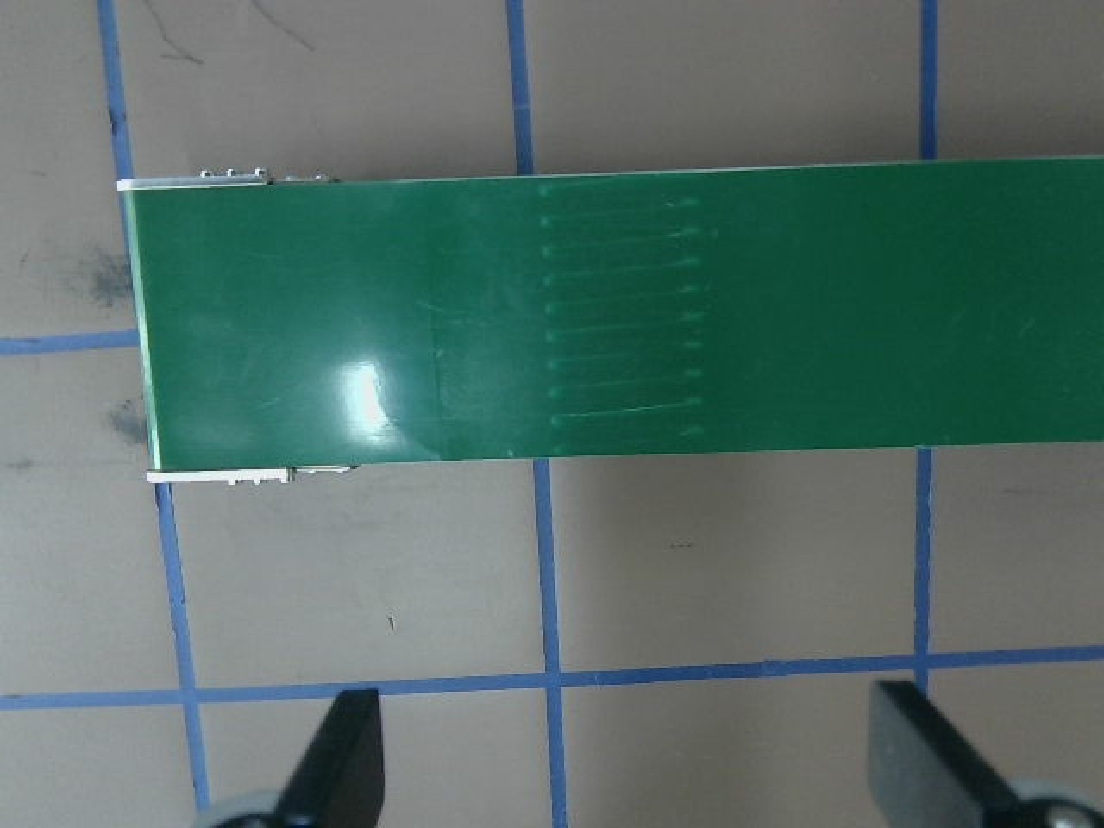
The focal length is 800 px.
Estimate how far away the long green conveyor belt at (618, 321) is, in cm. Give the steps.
Physical size ≈ 14.6 cm
Edge pixels: (613, 175), (623, 453)
Size in the image = sqrt((623 - 613)^2 + (453 - 175)^2) = 278 px
Distance from the camera = focal length * physical size / size in the image = 800 * 14.6 / 278 = 42.0 cm
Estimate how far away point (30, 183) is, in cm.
48.2
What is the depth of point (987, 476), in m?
0.50
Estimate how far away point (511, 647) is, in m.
0.52
